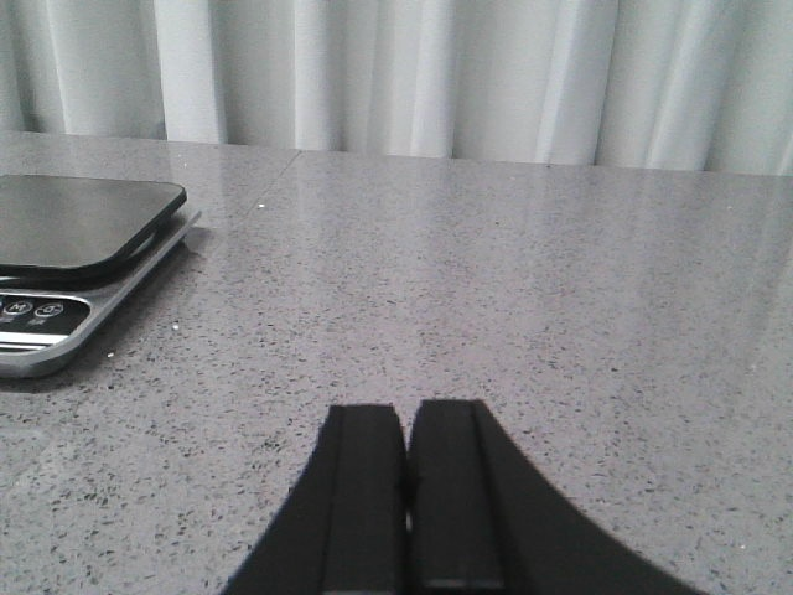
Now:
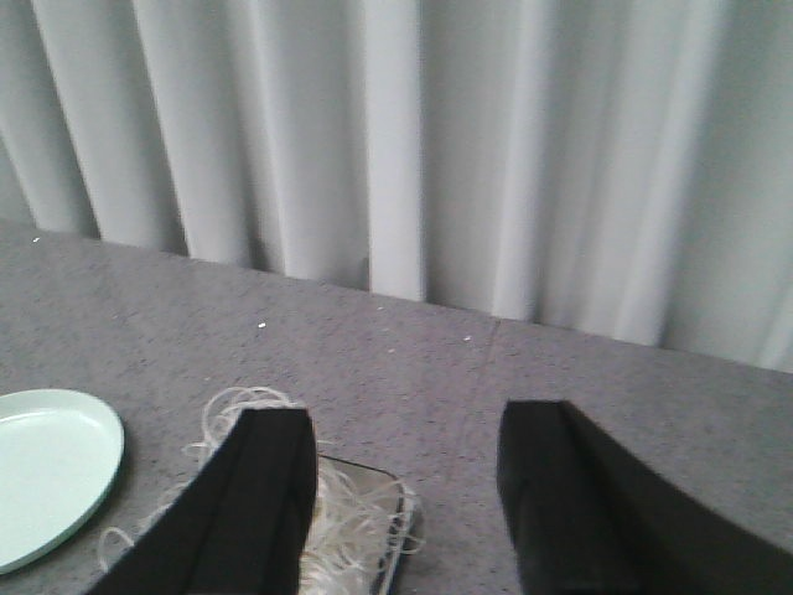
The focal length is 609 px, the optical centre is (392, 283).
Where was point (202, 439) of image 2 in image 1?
out of view
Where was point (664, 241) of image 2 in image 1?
[438, 38]
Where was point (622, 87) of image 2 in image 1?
out of view
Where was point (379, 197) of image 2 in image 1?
[162, 24]
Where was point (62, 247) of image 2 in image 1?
out of view
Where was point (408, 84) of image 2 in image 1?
out of view
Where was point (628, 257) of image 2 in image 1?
[412, 67]
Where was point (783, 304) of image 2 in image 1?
[545, 97]
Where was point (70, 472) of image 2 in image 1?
out of view
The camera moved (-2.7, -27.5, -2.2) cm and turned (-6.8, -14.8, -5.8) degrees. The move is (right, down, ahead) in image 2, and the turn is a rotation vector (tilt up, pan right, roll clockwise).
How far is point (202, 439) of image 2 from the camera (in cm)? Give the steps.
Match in image 1: out of view, so can't triangulate
Depth ~ 53.6 cm
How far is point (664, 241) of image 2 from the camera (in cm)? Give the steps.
Match in image 1: (438, 38)
Lens distortion: small
Without the rotation = (438, 38) rotated by (6.8, 14.8, 5.8) degrees = (643, -55)
Shift in y = -55 - 241 = -296 px
Pixels from centre = -55 - 283 = -338 px
Depth = (focal length * move down - pixels from centre * move ahead) / shift = (609 * (-27.5) - (-338) * (-2.2)) / (-296) = (-16747.5 - 743.6) / (-296) = -17491.1 / (-296) = 59.1 cm
